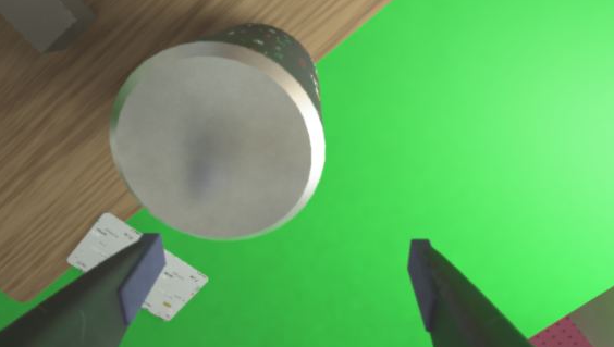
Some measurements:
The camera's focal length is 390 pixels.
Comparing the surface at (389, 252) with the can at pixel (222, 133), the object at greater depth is the surface at (389, 252).
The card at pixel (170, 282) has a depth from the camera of 0.293 meters.
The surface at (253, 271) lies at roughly 0.290 meters from the camera.
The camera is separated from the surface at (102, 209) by 0.270 meters.
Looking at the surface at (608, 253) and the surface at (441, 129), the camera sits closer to the surface at (441, 129).
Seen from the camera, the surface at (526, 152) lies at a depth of 0.249 meters.
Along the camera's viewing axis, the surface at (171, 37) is 0.222 meters out.
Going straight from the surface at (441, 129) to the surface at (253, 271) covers 0.165 meters.
